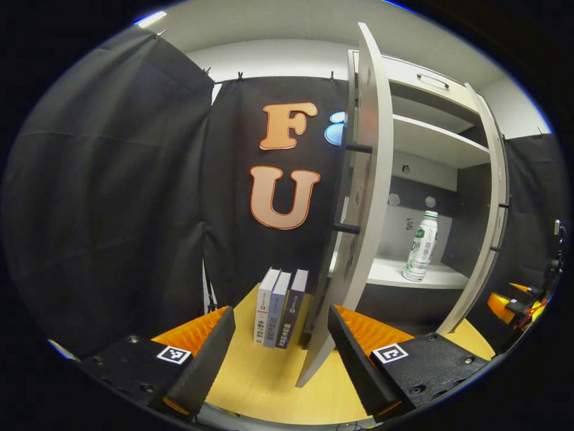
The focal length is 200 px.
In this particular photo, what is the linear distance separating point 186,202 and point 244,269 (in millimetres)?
503

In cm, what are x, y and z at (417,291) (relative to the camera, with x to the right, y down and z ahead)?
(50.3, 32.8, 55.8)

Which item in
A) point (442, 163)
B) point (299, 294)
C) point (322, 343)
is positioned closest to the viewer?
point (322, 343)

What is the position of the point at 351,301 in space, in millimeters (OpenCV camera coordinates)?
(66, 98, 167)

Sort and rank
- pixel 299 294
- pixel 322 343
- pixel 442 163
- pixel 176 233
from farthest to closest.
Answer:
pixel 176 233 > pixel 442 163 > pixel 299 294 > pixel 322 343

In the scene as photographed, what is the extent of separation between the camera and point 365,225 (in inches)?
6.44

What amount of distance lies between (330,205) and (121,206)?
863 millimetres

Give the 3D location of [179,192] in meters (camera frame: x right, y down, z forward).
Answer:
(-0.486, -0.120, 0.765)

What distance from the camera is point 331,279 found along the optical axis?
40.3 centimetres

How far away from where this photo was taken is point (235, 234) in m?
0.977

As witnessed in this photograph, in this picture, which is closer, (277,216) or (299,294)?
(299,294)

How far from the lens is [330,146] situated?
0.831 meters

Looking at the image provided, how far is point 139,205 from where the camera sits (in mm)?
566

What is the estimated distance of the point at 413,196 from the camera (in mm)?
609

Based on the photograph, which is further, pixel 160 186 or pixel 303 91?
pixel 303 91

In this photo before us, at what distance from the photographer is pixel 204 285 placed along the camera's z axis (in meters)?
1.008

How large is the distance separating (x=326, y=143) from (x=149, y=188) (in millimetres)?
806

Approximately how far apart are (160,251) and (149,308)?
12.53 inches

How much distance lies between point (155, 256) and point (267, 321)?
561mm

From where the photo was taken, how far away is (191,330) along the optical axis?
9.2cm

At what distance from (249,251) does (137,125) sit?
0.849 m

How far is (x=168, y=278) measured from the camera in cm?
72.1

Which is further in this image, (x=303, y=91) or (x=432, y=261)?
(x=303, y=91)
